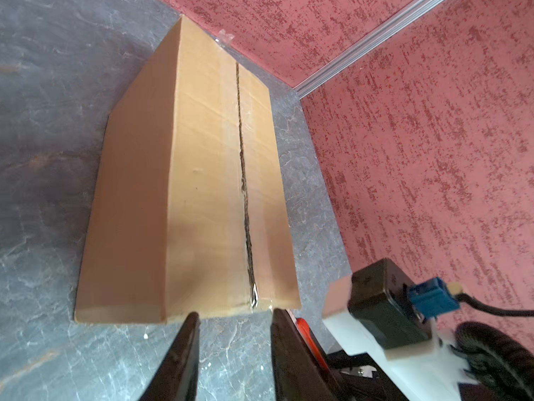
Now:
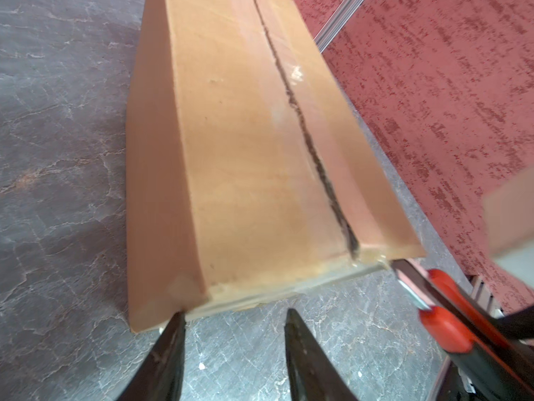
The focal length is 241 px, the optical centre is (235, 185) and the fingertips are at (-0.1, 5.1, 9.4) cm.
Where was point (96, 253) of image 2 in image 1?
[82, 233]
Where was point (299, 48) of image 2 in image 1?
[261, 137]
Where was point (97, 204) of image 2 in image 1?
[90, 194]
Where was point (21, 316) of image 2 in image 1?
[18, 270]
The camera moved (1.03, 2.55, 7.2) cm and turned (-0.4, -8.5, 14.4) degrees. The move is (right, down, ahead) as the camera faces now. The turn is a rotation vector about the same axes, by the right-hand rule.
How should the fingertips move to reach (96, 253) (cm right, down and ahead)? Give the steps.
In image 1: (82, 233)
Lens distortion: small
With the camera's turn undone = (82, 233) rotated by (0.4, 8.5, -14.4) degrees = (143, 257)
Parallax in x = 143 - 96 = 47 px
Pixels from centre = 143 - 235 = -92 px
Depth = (focal length · move right - pixels from centre · move ahead) / parallax = (241 · 1.03 - (-92) · 7.2) / 47 = (248.23 - (-662.4)) / 47 = 910.63 / 47 = 19.4 cm
Right of the camera ≈ -11.2 cm
Down from the camera ≈ 5.1 cm
From the fingertips = (right, down, depth) - fingertips = (-11.2, 5.1, 19.4) - (-0.1, 5.1, 9.4) = (-11.1, 0.0, 10.0) cm
Between the fingers? no
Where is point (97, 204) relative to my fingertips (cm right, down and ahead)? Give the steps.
In image 1: (90, 194)
Lens distortion: small
With the camera's turn undone = (90, 194) rotated by (0.4, 8.5, -14.4) degrees = (141, 221)
Parallax in x = 141 - 97 = 44 px
Pixels from centre = 141 - 235 = -94 px
Depth = (focal length · move right - pixels from centre · move ahead) / parallax = (241 · 1.03 - (-94) · 7.2) / 44 = (248.23 - (-676.8)) / 44 = 925.03 / 44 = 21.0 cm
Right of the camera ≈ -12.1 cm
Down from the camera ≈ 1.5 cm
From the fingertips = (right, down, depth) - fingertips = (-12.1, 1.5, 21.0) - (-0.1, 5.1, 9.4) = (-12.0, -3.6, 11.6) cm
Between the fingers? no
